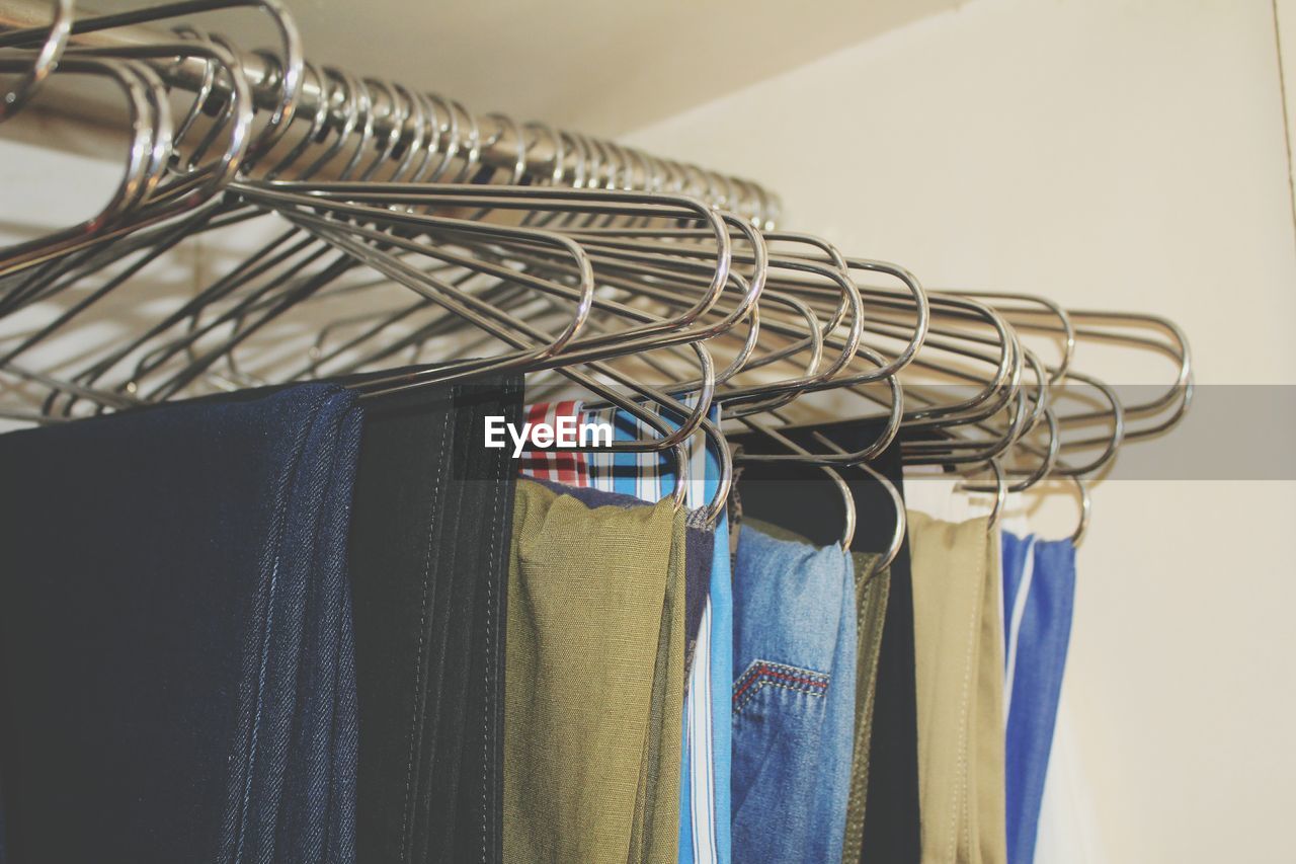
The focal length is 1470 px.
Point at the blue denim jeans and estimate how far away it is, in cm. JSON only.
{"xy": [792, 699], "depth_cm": 137.5}
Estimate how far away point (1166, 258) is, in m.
1.73
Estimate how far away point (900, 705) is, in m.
1.43
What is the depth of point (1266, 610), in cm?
162.9
